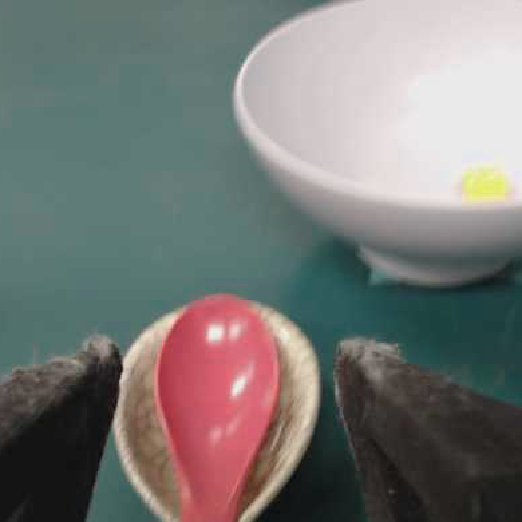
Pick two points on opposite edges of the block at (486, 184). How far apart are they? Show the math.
Actual span ≈ 1.7 cm
Edges: (461, 186), (507, 183)
Span in pixels = √((507 - 461)² + (186 - 183)²) = 46 px
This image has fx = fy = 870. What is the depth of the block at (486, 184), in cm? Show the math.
Distance from the camera = focal length · actual span / span in pixels = 870 · 1.7 / 46 = 32.2 cm
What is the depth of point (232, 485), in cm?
24.0
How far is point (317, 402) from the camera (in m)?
0.26
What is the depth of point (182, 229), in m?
0.37
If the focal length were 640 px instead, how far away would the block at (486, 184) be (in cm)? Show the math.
Distance from the camera = focal length · actual span / span in pixels = 640 · 1.7 / 46 = 23.7 cm
